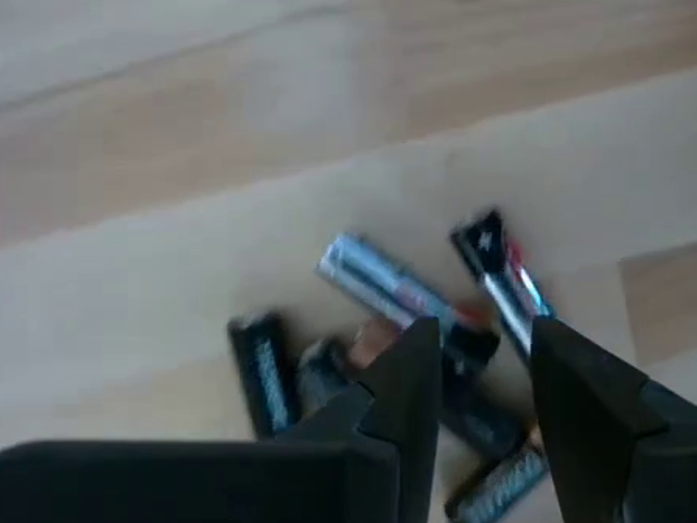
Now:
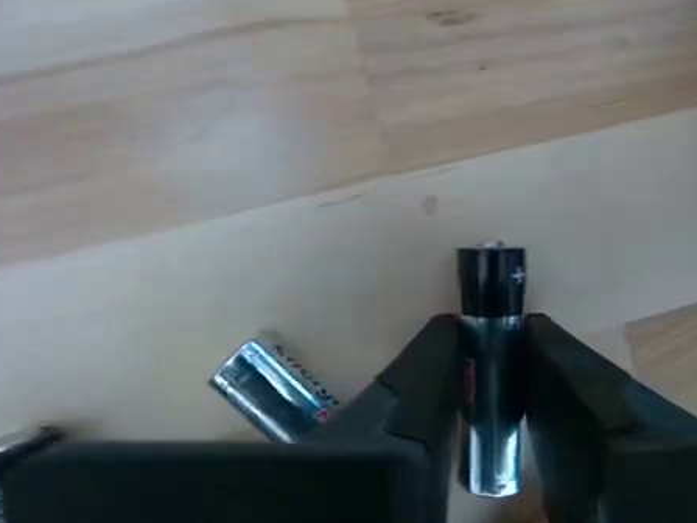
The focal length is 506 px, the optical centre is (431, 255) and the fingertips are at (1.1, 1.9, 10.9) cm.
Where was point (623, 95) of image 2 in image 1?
[629, 58]
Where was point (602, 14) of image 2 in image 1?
out of view
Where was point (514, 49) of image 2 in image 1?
[526, 20]
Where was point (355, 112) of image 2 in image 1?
[392, 82]
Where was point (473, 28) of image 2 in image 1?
[490, 3]
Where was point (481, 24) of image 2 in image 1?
out of view
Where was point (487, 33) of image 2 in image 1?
[503, 7]
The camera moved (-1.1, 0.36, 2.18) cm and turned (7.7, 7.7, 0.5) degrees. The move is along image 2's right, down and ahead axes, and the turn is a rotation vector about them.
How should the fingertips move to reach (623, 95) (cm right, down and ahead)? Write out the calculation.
In image 1: (629, 58)
Lens distortion: small
Corrected for the turn = (629, 58) rotated by (-7.7, -7.7, -0.5) degrees = (546, 138)
Disparity in x = 546 − 623 = -77 px
Pixels from centre = 546 − 431 = 115 px
Depth = (focal length × move right − pixels from centre × move ahead) / disparity = (506 × (-1.1) − 115 × 2.18) / (-77) = (-556.6 − 250.7) / (-77) = -807.3 / (-77) = 10.5 cm
Right of the camera = (x − centre x) × depth / focal length = (623 − 431) × 10.5 / 506 = 4.0 cm
Down from the camera = (y − centre y) × depth / focal length = (95 − 255) × 10.5 / 506 = -3.3 cm
From the fingertips = (right, down, depth) − fingertips = (4.0, -3.3, 10.5) − (1.1, 1.9, 10.9) = (2.9, -5.2, -0.4) cm
Between the fingers? no
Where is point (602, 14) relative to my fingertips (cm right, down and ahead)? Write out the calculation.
In image 1: out of view, so can't triangulate
Estimated depth ≈ 10.1 cm
Right of the camera = (x − centre x) × depth / focal length = (602 − 431) × 10.1 / 506 = 3.4 cm
Down from the camera = (y − centre y) × depth / focal length = (14 − 255) × 10.1 / 506 = -4.8 cm
From the fingertips = (right, down, depth) − fingertips = (3.4, -4.8, 10.1) − (1.1, 1.9, 10.9) = (2.3, -6.7, -0.8) cm
Between the fingers? no
